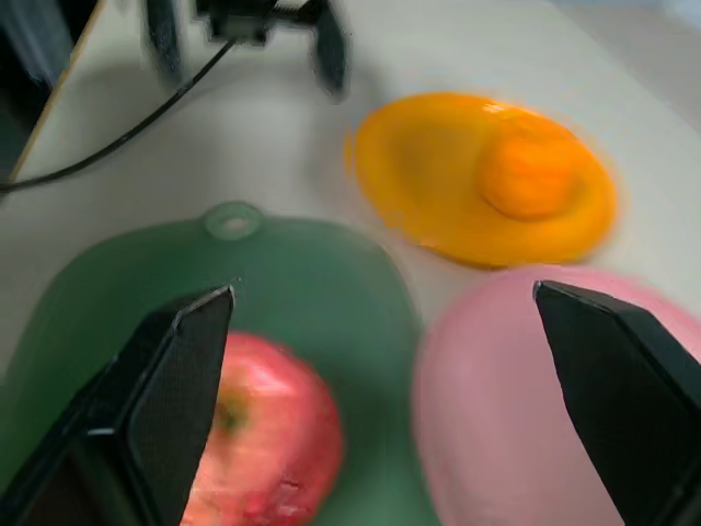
<question>Please compare point <162, 117> and point <583, 370> and say which is nearer to the camera. Format: JSON</question>
<answer>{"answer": "point <583, 370>"}</answer>
<question>Which of point <527, 262> or point <78, 96> is the shorter distance from the camera? Format: JSON</question>
<answer>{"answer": "point <527, 262>"}</answer>
<question>Depth of point <233, 198> from the viewer in centimeters? Format: JSON</question>
<answer>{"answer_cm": 30.4}</answer>
<question>dist point <583, 370> to point <78, 96> in centimeters? Format: JSON</question>
<answer>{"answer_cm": 43.3}</answer>
<question>Tell me the distance from the camera to point <376, 76>. I need it in centimeters. Format: JSON</question>
<answer>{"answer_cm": 41.9}</answer>
<question>Camera distance of point <391, 223> in centimeters? Format: JSON</question>
<answer>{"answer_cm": 29.2}</answer>
<question>how far is point <162, 117> from point <233, 198> in real life
I need it in centimeters. Format: JSON</question>
<answer>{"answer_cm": 11.7}</answer>
